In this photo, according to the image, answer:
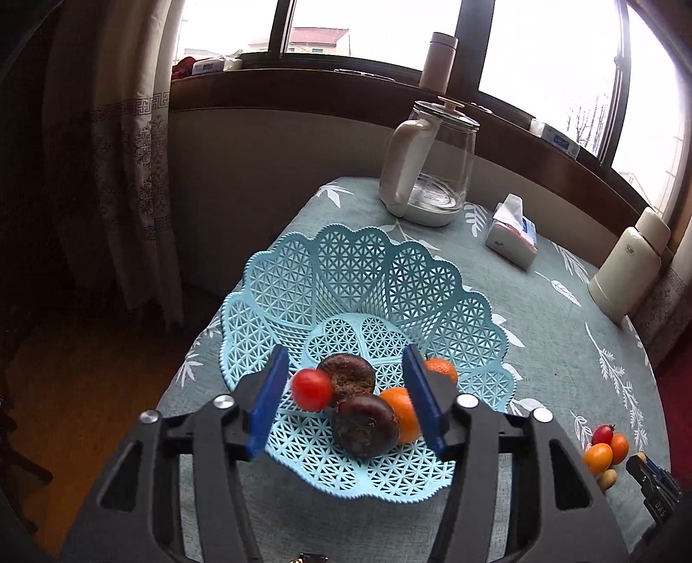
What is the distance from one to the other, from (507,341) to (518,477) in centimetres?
16.1

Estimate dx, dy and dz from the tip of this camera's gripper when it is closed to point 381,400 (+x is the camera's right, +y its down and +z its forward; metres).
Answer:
(0.023, 0.034, 0.015)

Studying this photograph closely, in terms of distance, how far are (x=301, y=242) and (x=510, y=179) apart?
59.0cm

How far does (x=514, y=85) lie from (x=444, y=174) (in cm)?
53.1

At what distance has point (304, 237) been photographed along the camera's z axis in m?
0.215

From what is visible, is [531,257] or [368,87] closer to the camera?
[531,257]

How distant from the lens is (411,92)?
473mm

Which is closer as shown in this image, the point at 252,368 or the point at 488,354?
the point at 252,368

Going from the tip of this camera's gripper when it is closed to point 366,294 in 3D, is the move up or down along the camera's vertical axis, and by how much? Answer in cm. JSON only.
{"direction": "up", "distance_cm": 2.4}

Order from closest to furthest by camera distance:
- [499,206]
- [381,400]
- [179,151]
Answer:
[381,400], [499,206], [179,151]

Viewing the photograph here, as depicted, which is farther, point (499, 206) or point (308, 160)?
point (308, 160)

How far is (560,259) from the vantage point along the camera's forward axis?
44.4cm

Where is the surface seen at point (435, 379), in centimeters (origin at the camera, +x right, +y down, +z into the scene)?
(3.3, 3.5, 8.8)

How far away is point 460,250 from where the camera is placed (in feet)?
1.218

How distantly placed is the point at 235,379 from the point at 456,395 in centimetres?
10.8

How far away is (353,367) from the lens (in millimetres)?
174

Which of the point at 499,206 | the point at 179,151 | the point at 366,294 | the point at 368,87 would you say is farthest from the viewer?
the point at 179,151

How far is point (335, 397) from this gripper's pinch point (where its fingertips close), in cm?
5.0

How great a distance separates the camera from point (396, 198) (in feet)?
1.225

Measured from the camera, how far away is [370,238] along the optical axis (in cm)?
24.4

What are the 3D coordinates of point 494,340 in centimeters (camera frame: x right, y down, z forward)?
(12.8, 4.8, 19.7)

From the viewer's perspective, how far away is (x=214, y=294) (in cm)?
103.3

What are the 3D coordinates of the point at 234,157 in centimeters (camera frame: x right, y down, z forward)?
(-31.0, -36.0, 65.4)

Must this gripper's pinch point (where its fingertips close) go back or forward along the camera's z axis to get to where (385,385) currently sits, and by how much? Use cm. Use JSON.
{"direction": "forward", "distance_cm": 6.7}

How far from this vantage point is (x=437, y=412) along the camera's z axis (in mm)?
73

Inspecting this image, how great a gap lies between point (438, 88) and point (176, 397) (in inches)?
27.58

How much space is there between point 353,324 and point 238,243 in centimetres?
72.2
